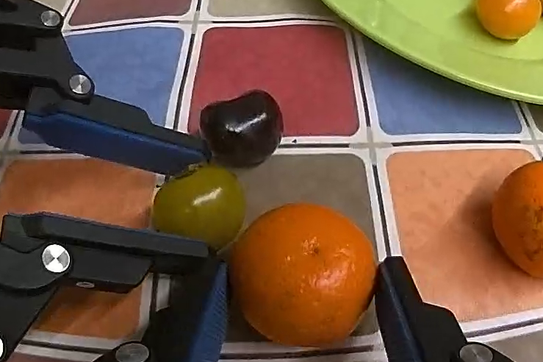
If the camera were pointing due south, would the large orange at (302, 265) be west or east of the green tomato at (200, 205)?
west
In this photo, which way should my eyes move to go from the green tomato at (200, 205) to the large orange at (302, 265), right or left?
right
